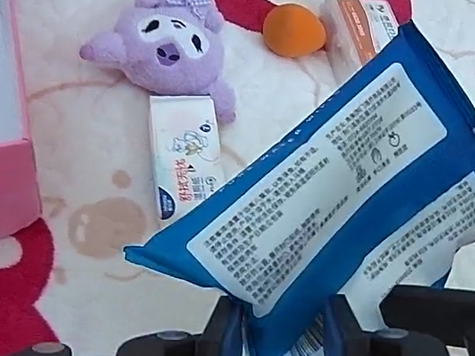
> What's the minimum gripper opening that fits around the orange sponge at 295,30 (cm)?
I'd put it at 4.8 cm.
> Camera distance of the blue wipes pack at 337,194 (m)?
Its depth is about 0.165 m.
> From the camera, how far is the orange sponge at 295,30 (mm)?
Roughly 406 mm.
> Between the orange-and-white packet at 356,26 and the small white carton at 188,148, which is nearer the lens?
The small white carton, I think.
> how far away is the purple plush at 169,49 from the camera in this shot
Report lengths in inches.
It's about 14.1 in away.
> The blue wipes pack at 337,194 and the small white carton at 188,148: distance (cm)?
~19.8 cm
